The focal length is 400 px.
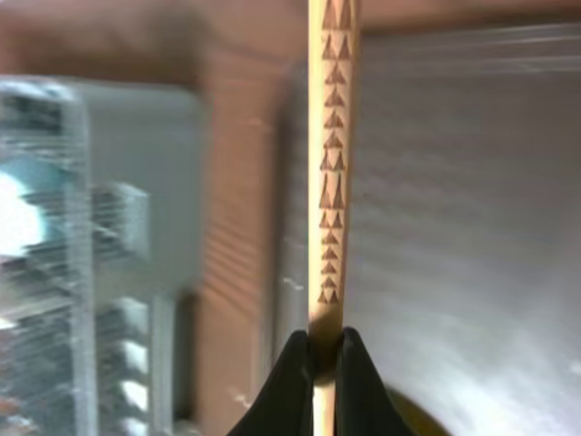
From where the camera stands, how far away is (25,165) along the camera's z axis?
0.453 meters

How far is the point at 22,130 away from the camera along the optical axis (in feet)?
1.846

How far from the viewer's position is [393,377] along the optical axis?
252 millimetres

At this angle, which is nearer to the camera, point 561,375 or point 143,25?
point 561,375

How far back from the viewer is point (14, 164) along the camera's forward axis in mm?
452

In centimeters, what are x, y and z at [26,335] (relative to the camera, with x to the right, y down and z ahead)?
(-33.6, 15.0, 53.6)

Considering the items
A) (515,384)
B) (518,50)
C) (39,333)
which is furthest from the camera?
(39,333)

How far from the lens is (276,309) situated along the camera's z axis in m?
0.316

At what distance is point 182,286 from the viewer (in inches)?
14.72

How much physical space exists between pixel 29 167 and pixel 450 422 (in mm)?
471

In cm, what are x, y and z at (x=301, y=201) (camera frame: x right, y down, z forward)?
(0.8, -1.2, 28.4)

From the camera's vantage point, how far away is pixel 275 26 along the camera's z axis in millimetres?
282

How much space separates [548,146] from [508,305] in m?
0.082

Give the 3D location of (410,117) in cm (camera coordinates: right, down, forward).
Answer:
(6.8, -5.7, 22.2)

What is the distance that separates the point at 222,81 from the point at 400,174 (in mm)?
174

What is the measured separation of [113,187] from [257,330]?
0.159 meters

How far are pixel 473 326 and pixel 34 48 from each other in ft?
2.156

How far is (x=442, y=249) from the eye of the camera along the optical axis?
8.64 inches

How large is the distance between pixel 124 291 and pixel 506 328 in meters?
0.281

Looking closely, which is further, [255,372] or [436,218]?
[255,372]

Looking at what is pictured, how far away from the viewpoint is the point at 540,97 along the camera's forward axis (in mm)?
178

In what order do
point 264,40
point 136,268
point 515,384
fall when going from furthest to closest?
point 136,268, point 264,40, point 515,384

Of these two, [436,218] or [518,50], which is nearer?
[518,50]
